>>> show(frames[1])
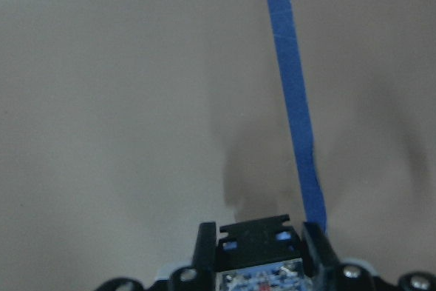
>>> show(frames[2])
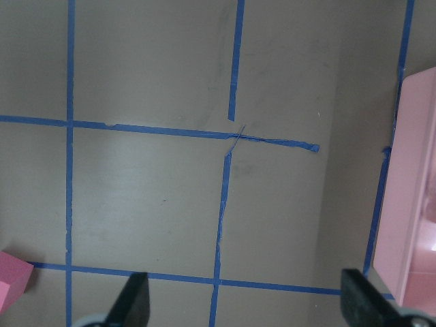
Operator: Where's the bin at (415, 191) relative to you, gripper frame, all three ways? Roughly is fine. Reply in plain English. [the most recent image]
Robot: Should be 23 centimeters to the right, 0 centimeters up and 23 centimeters forward.
